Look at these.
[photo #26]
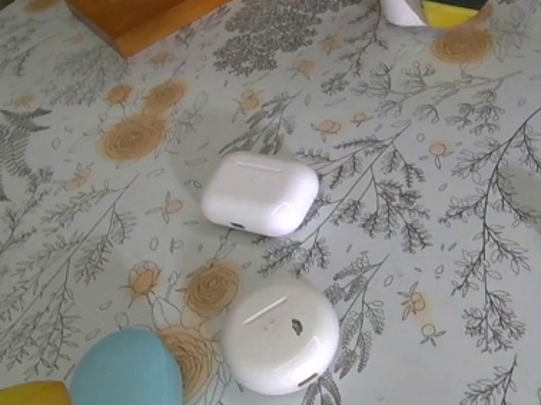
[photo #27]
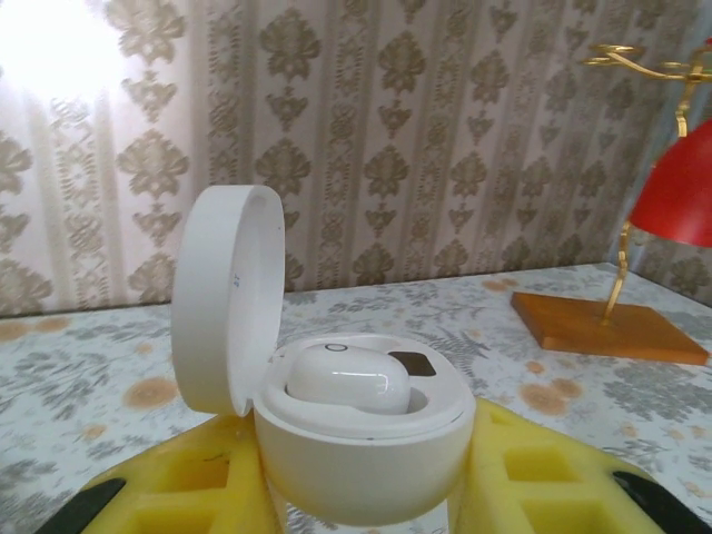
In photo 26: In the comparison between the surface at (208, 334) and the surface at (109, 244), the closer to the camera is the surface at (208, 334).
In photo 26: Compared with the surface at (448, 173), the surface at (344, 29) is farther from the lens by 5 inches.
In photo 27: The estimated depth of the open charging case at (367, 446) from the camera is 2 inches.
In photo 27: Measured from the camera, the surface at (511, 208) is 28 inches away.
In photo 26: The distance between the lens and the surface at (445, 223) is 10 inches.
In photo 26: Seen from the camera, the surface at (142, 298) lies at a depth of 11 inches.
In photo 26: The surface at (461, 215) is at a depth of 10 inches.
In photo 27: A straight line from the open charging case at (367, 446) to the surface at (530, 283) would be 28 inches long.
